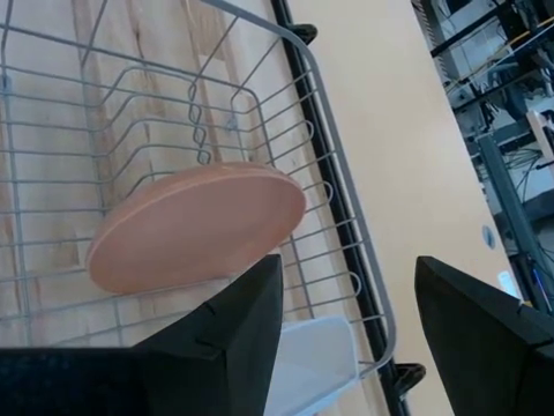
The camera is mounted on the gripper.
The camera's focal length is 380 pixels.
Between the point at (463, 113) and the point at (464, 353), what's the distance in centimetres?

326.9 centimetres

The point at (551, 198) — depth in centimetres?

220.2 centimetres

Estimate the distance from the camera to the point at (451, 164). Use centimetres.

103.9 centimetres

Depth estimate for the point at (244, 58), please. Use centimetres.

58.6 centimetres

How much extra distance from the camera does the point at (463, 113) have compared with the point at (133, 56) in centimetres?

242.7 centimetres

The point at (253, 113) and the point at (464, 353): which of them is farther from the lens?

The point at (253, 113)

